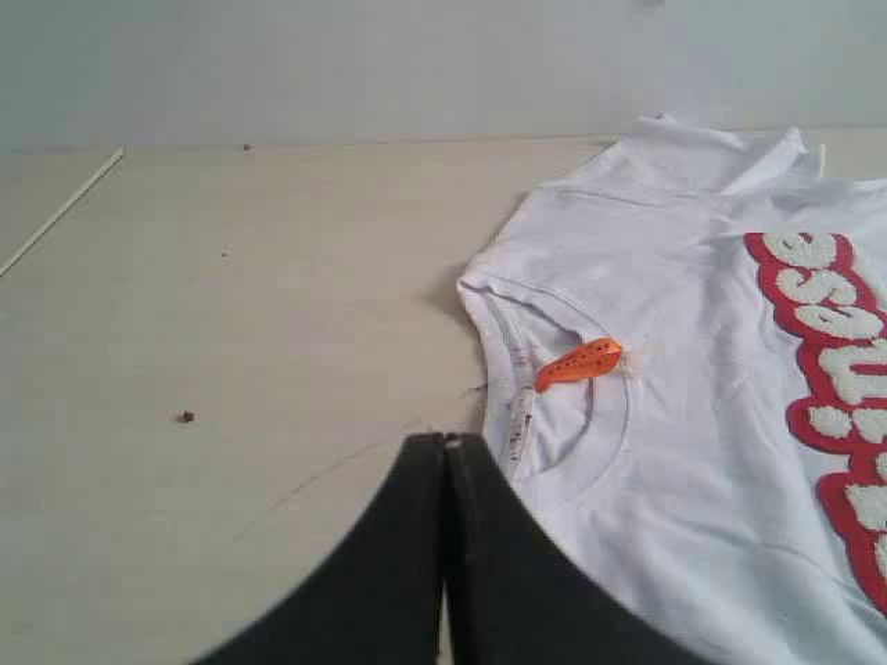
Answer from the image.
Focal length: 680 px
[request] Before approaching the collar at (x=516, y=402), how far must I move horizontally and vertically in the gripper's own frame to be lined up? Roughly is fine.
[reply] Right by 4 cm, down by 11 cm
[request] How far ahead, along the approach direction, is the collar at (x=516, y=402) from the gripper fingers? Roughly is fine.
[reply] 22 cm
